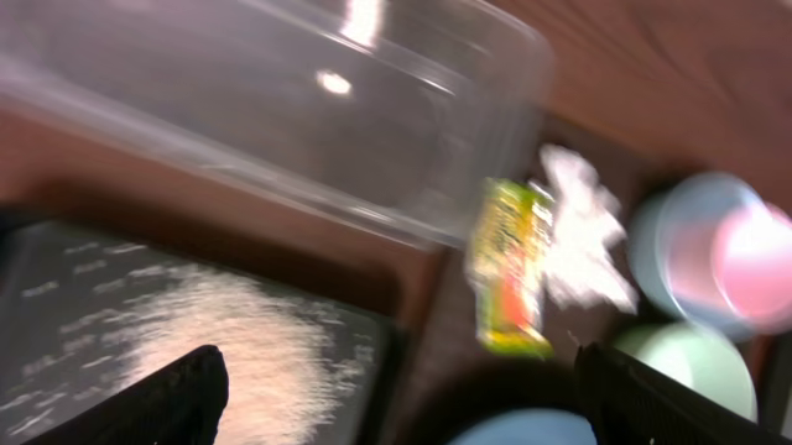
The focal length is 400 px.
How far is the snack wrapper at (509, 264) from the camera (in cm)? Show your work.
Physical size ≈ 13.4 cm
Edges: (508, 352), (510, 182)
Apparent size = √((510 − 508)² + (352 − 182)²) = 170 px
Depth = focal length × physical size ÷ apparent size = 400 × 13.4 ÷ 170 = 31.5 cm
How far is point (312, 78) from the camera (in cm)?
29.9
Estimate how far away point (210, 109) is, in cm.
28.3
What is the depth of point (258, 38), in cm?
29.2
